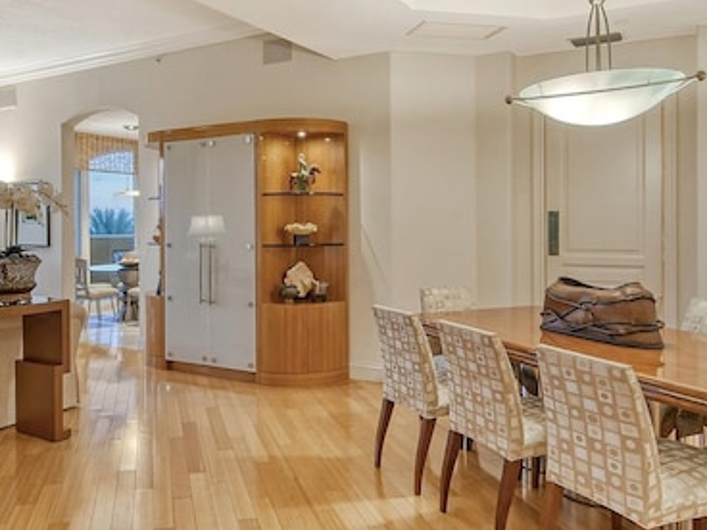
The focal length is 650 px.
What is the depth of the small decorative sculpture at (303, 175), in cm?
525.6
